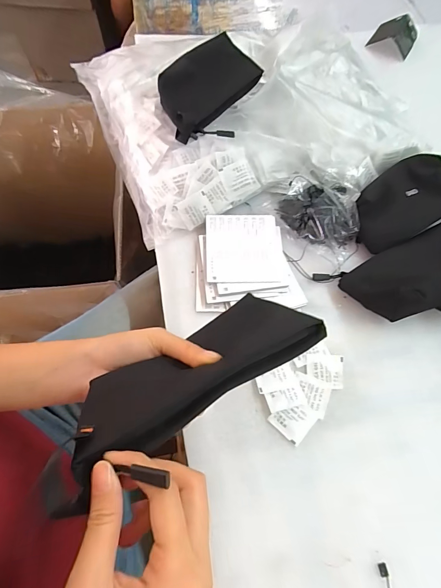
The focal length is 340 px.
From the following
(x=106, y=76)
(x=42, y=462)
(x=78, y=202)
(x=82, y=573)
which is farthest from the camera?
(x=78, y=202)

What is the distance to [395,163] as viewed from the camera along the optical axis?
1.660 feet

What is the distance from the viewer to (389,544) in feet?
1.070

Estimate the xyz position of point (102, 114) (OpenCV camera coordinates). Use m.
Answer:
(-0.196, -0.297, 0.554)

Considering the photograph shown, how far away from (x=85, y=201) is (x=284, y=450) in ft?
3.035

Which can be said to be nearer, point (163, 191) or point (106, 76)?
point (163, 191)

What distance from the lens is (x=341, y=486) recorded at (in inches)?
13.44

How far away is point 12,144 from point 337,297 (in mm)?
873

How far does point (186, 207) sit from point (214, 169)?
0.062m

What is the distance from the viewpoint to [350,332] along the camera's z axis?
0.417m

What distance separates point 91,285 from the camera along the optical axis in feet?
2.001

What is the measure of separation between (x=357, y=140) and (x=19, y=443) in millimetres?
568

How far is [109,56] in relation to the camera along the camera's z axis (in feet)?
1.850

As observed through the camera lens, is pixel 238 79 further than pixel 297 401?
Yes

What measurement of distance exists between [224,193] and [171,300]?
0.534 ft

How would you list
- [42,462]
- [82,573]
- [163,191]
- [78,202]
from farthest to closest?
[78,202]
[163,191]
[42,462]
[82,573]

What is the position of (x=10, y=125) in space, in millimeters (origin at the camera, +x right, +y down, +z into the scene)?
(-505, -405, 806)

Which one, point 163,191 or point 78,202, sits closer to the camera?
point 163,191

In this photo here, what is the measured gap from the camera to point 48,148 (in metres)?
0.848

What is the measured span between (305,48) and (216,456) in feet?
2.186

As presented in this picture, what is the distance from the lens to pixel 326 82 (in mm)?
575

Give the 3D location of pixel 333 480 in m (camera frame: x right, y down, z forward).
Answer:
(0.115, 0.190, 0.343)

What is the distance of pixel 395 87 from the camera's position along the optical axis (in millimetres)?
724
